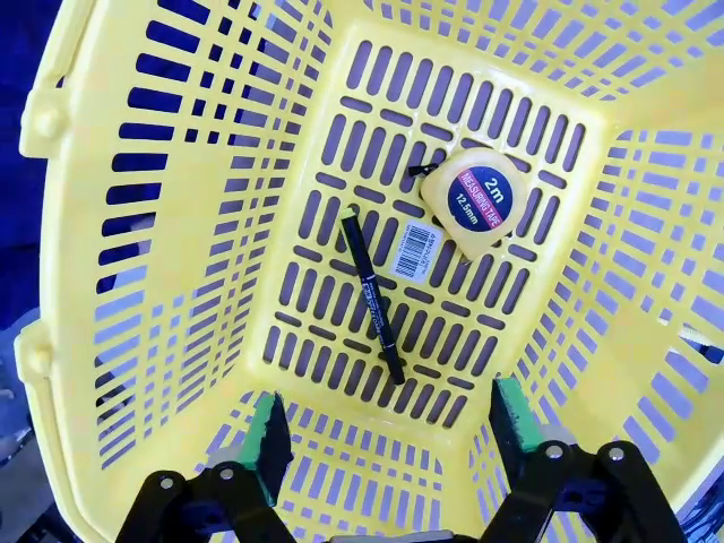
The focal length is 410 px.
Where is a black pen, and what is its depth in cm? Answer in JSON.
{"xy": [351, 225], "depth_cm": 26.5}
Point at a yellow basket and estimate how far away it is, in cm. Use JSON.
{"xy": [207, 132], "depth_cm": 16.2}
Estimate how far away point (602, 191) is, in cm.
22.4
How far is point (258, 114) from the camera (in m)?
0.19
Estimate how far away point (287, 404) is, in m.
0.30
